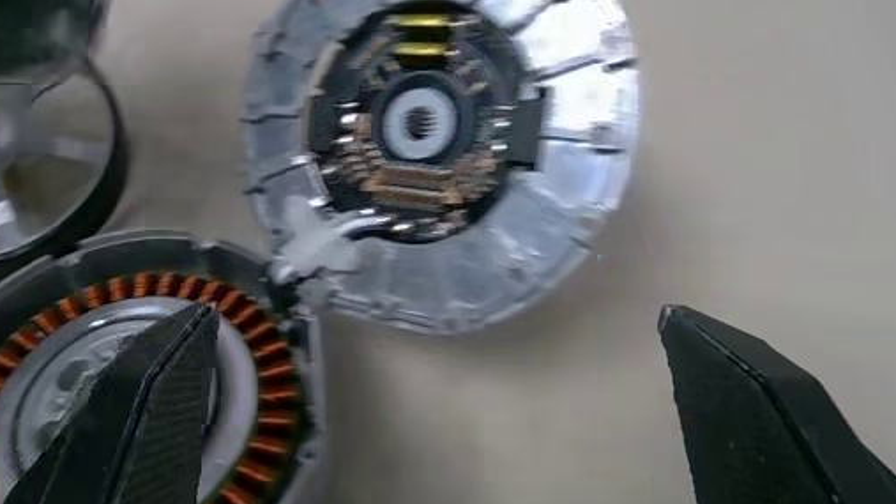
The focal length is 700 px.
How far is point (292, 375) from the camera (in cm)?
13.7
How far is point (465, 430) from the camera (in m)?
0.14
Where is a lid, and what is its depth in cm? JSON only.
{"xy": [444, 85], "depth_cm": 13.3}
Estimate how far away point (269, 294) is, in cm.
14.8
